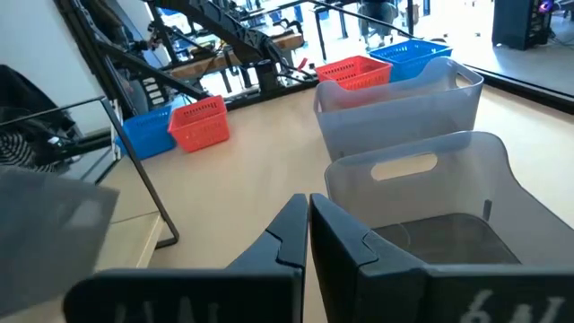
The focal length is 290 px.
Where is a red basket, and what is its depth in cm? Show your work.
Pixel: (198, 129)
Endpoints: (171, 135), (226, 115)
Span in the image = sqrt((226 - 171)**2 + (135 - 115)**2) = 59 px
Physical span ~ 11.0 cm
Distance = focal length * physical span / span in the image = 290 * 11.0 / 59 = 54.1 cm
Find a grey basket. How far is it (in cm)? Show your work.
Pixel: (373, 117)
Endpoints: (318, 123), (481, 87)
Span in the image = sqrt((481 - 318)**2 + (123 - 87)**2) = 167 px
Physical span ~ 19.0 cm
Distance = focal length * physical span / span in the image = 290 * 19.0 / 167 = 33.0 cm
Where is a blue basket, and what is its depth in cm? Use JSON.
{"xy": [152, 142], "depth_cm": 60.4}
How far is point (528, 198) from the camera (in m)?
0.20
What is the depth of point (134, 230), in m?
0.31
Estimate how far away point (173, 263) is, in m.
0.32
